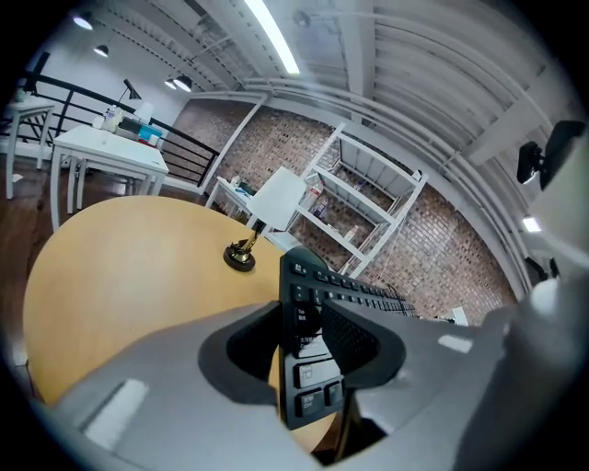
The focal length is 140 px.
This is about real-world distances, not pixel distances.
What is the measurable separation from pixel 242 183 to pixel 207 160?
5.254 ft

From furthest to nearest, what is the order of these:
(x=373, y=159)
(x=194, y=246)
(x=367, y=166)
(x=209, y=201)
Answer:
(x=209, y=201), (x=367, y=166), (x=373, y=159), (x=194, y=246)

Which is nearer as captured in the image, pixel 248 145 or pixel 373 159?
pixel 373 159

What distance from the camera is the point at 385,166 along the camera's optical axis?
1177 millimetres

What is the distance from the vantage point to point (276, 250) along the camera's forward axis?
0.860m

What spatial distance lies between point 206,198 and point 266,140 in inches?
69.46

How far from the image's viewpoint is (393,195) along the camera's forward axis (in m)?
1.567

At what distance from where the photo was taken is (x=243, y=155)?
241.8 centimetres

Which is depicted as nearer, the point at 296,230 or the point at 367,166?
the point at 367,166

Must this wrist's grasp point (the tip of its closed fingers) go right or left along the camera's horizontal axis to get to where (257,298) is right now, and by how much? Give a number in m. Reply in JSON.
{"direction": "left", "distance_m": 0.137}

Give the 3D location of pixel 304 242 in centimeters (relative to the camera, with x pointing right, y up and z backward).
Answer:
(10.7, -13.3, -200.9)

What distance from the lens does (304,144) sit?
203.9 centimetres

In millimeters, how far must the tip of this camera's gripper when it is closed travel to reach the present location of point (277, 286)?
476

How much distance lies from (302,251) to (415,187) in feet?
4.025

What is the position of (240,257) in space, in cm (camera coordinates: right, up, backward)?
(-20.8, -8.9, -48.9)

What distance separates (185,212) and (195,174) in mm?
2986

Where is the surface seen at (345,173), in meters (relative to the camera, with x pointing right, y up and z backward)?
(0.696, 0.858, -1.834)

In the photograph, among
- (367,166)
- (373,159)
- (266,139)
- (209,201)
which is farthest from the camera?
(266,139)

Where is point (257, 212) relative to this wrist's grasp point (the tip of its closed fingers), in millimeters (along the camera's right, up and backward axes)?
(-129, 119, -302)

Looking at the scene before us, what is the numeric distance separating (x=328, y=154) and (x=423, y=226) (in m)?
1.711

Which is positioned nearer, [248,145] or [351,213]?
[351,213]

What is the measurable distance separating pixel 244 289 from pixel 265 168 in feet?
7.472

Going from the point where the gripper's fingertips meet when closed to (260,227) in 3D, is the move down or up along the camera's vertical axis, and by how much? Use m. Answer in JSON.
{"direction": "up", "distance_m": 0.073}

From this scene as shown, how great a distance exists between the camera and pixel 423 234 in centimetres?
146.8

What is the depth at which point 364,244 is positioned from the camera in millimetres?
1693

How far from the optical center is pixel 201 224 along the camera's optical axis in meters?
0.550

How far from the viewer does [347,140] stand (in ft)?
3.887
